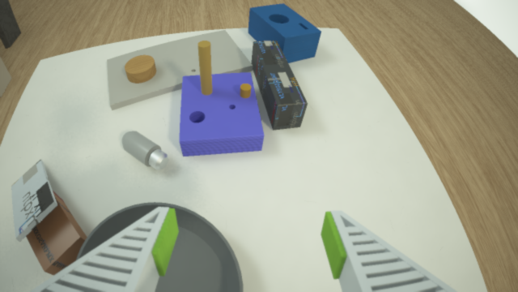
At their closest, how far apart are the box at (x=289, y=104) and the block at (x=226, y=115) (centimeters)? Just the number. 1.1
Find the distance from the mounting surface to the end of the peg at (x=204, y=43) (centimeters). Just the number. 5.9
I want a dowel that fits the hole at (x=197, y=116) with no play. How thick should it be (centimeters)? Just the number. 1.5
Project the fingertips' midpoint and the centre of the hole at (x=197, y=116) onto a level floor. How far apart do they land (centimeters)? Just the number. 14.1
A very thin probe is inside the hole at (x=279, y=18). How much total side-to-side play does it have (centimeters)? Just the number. 2.9
